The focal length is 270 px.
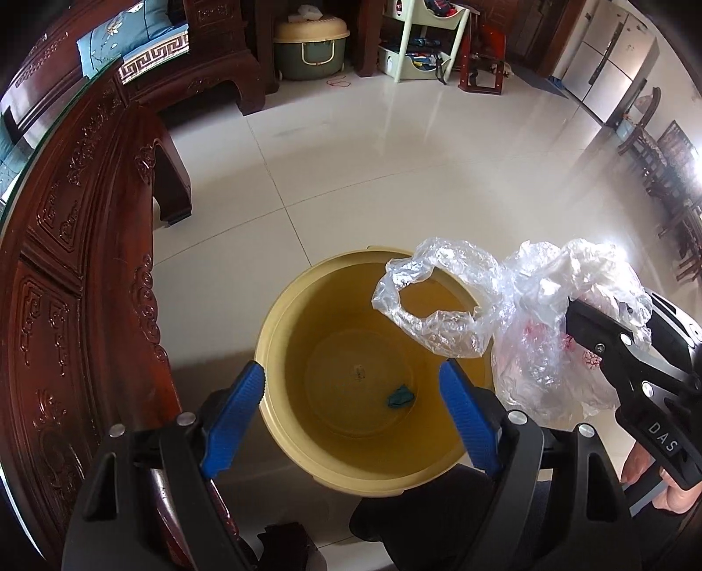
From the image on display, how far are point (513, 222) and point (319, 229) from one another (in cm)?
59.8

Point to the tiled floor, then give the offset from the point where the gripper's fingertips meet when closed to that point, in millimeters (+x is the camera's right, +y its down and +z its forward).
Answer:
(395,176), offset (125, -378, 605)

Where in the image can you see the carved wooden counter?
[79, 272]

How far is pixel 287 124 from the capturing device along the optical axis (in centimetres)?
79.9

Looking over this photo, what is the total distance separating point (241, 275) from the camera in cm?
58.7

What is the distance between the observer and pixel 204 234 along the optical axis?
618mm

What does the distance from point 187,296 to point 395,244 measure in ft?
1.706

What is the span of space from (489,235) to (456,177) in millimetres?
224

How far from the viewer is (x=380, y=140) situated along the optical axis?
79.6 cm

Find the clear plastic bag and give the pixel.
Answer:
(517, 316)

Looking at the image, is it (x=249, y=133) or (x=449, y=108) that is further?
(x=449, y=108)

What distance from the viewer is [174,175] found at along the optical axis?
502 mm

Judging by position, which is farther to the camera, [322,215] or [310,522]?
[322,215]

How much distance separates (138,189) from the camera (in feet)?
0.991

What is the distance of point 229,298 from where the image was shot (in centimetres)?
56.6

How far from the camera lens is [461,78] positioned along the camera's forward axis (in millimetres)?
1013

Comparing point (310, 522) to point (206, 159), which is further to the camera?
point (206, 159)

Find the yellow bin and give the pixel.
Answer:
(281, 352)

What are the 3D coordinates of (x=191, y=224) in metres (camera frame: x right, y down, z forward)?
(-0.439, -0.187, 0.626)

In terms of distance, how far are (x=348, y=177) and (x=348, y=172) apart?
0.021m

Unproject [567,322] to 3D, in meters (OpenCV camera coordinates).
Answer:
(0.085, 0.012, 0.082)

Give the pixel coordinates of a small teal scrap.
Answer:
(400,396)
